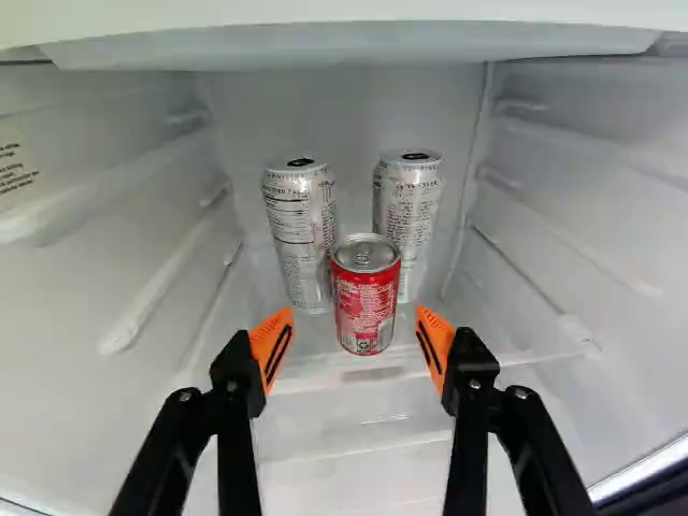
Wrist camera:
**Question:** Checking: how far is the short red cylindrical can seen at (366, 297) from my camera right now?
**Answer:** 7.6 inches

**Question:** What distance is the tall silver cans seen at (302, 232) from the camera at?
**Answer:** 8.6 inches

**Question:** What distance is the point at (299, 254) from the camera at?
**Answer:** 9.1 inches

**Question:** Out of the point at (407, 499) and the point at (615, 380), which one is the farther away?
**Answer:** the point at (407, 499)

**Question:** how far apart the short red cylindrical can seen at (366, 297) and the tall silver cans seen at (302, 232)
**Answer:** 3.1 inches

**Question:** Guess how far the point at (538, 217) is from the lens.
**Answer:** 11.6 inches

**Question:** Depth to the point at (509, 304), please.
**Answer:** 13.8 inches

